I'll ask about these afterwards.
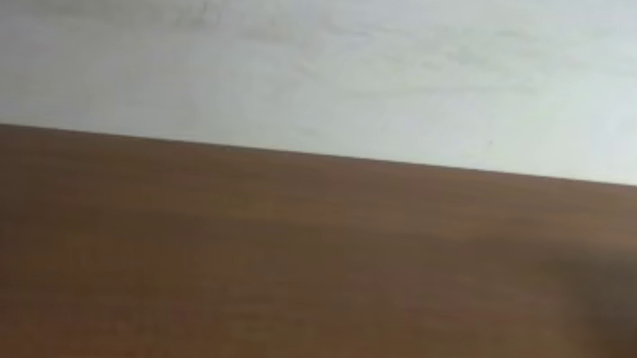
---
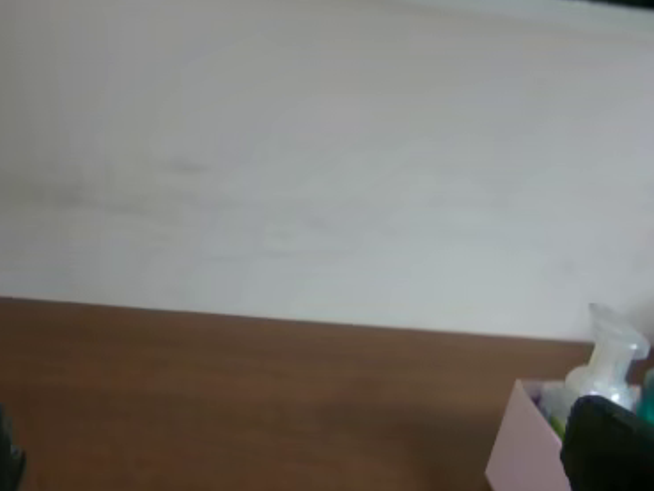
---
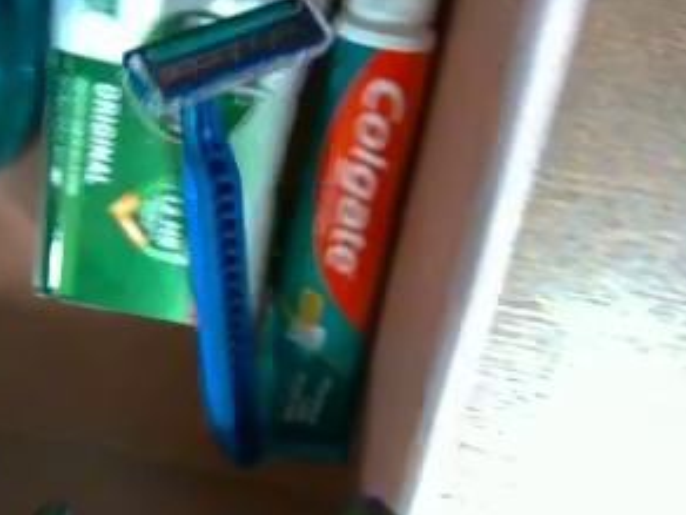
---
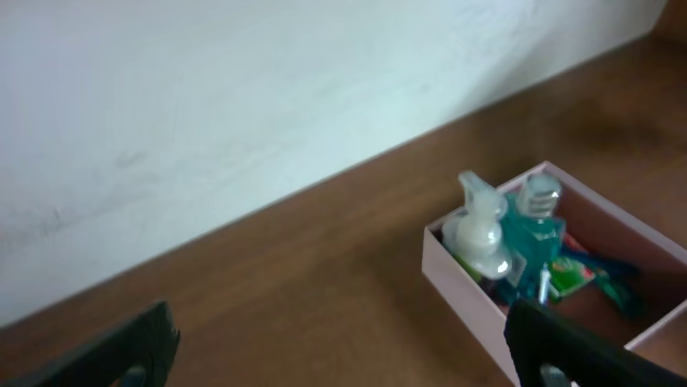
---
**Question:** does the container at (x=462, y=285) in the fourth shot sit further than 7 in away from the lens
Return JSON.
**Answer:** {"result": true}

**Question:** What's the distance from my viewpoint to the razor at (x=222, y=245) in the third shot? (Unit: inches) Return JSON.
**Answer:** {"result_in": 6.7}

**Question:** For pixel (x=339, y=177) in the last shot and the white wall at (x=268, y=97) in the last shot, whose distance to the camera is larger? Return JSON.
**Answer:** {"result": "pixel (x=339, y=177) in the last shot"}

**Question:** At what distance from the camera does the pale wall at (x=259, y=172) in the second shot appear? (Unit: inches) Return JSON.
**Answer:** {"result_in": 24.1}

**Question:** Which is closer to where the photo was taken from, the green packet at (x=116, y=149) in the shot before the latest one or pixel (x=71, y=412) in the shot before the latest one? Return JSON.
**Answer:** {"result": "green packet at (x=116, y=149) in the shot before the latest one"}

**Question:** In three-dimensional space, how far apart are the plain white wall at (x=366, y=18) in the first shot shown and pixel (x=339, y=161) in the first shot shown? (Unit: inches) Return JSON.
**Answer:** {"result_in": 5.7}

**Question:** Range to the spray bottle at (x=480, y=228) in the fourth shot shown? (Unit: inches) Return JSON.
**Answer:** {"result_in": 13.4}

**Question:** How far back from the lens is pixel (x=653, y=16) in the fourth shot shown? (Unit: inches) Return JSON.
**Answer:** {"result_in": 30.8}

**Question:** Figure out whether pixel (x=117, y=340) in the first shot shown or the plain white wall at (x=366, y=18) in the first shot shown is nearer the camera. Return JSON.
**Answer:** {"result": "pixel (x=117, y=340) in the first shot shown"}

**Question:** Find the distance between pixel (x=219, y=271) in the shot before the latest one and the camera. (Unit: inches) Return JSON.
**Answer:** {"result_in": 6.8}

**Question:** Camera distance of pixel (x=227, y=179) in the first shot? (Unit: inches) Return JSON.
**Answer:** {"result_in": 22.5}

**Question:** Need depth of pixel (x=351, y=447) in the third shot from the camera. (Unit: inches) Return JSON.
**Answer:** {"result_in": 8.9}

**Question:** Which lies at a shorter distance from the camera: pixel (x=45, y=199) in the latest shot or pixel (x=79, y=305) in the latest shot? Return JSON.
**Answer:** {"result": "pixel (x=45, y=199) in the latest shot"}

